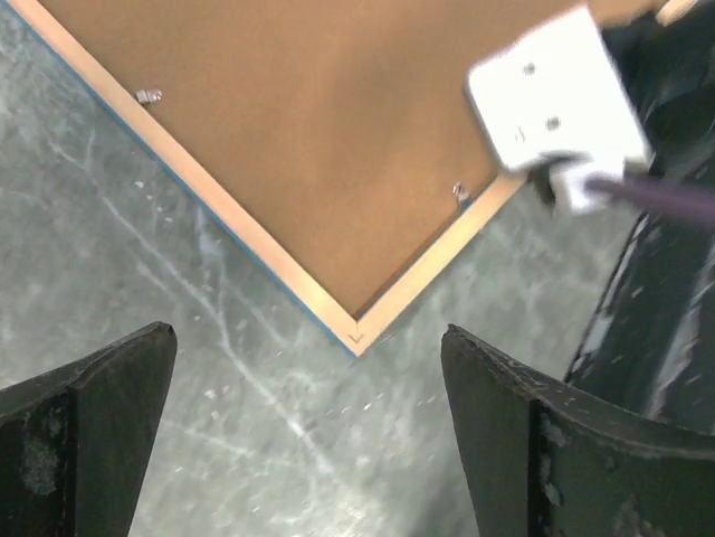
Query: Depth to the spot at (x=563, y=218), please. Round it.
Result: 37 centimeters
Query: How far into the scene is the spot at (x=618, y=126), counting from the camera? Round it.
Result: 16 centimeters
Query: What distance separates the spot at (x=498, y=308) from the camera? Round it.
Result: 35 centimeters
Query: Camera distance of the spot at (x=496, y=443)? Round it.
Result: 10 centimeters
